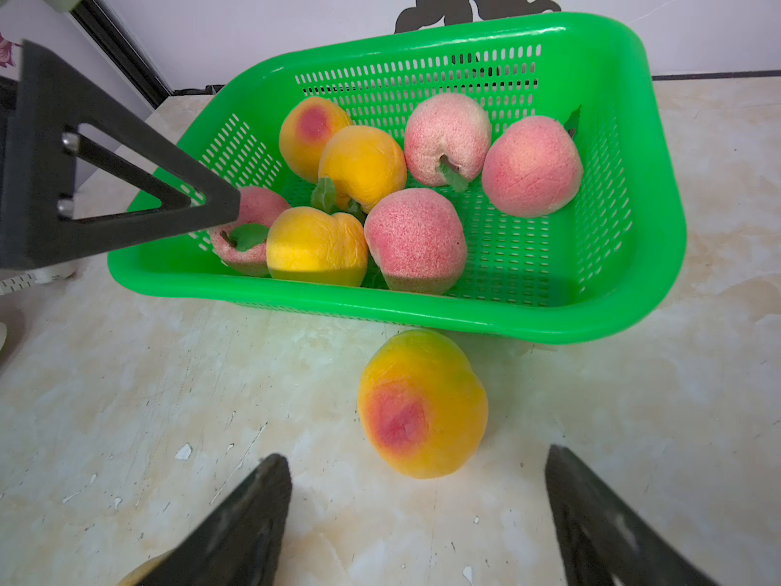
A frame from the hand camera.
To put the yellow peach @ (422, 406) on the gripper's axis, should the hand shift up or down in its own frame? down
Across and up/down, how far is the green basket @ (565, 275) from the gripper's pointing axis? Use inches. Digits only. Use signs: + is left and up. -4.5, -0.8
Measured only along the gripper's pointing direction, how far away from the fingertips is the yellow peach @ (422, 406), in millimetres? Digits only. 63
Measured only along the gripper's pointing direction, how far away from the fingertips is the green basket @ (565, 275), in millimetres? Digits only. 172
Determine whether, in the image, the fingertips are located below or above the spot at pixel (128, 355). Below
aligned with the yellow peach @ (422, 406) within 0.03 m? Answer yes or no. No
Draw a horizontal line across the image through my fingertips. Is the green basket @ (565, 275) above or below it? Above
